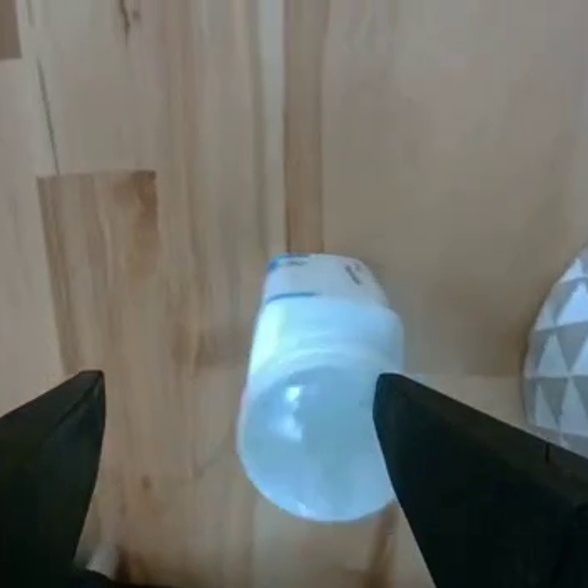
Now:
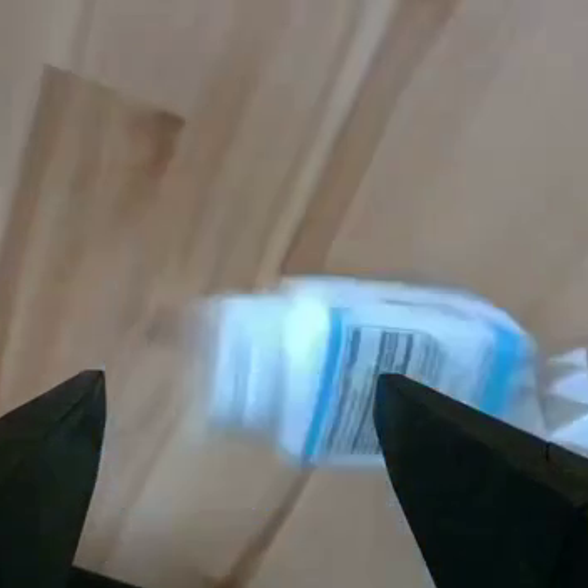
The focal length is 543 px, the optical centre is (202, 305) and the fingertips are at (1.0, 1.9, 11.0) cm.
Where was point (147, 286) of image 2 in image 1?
[184, 320]
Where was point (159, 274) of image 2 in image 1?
[188, 307]
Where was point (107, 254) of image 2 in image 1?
[139, 305]
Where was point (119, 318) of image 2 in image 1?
[171, 357]
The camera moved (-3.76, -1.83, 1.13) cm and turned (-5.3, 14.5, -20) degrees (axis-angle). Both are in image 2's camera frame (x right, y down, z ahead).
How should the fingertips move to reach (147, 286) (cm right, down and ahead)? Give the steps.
In image 1: (184, 320)
Lens distortion: small
With the camera's turn undone = (184, 320) rotated by (5.3, -14.5, 20) degrees = (49, 238)
Shift in x = 49 − 147 = -98 px
Pixels from centre = 49 − 202 = -153 px
Depth = (focal length × move right − pixels from centre × move ahead) ÷ shift = (543 × (-3.76) − (-153) × 1.13) ÷ (-98) = (-2041.68 − (-172.89)) ÷ (-98) = -1868.79 ÷ (-98) = 19.1 cm
Right of the camera = (x − centre x) × depth ÷ focal length = (147 − 202) × 19.1 ÷ 543 = -1.9 cm
Down from the camera = (y − centre y) × depth ÷ focal length = (286 − 305) × 19.1 ÷ 543 = -0.7 cm
Offset = (right, down, depth) − fingertips = (-1.9, -0.7, 19.1) − (1.0, 1.9, 11.0) = (-2.9, -2.6, 8.1) cm
If I closed now, would that point be between the fingertips? no
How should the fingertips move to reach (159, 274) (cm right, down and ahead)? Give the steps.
In image 1: (188, 307)
Lens distortion: small
With the camera's turn undone = (188, 307) rotated by (5.3, -14.5, 20) degrees = (58, 227)
Shift in x = 58 − 159 = -101 px
Pixels from centre = 58 − 202 = -144 px
Depth = (focal length × move right − pixels from centre × move ahead) ÷ shift = (543 × (-3.76) − (-144) × 1.13) ÷ (-101) = (-2041.68 − (-162.72)) ÷ (-101) = -1878.96 ÷ (-101) = 18.6 cm
Right of the camera = (x − centre x) × depth ÷ focal length = (159 − 202) × 18.6 ÷ 543 = -1.5 cm
Down from the camera = (y − centre y) × depth ÷ focal length = (274 − 305) × 18.6 ÷ 543 = -1.1 cm
Offset = (right, down, depth) − fingertips = (-1.5, -1.1, 18.6) − (1.0, 1.9, 11.0) = (-2.5, -3.0, 7.6) cm
If I closed now, would that point be between the fingertips? no
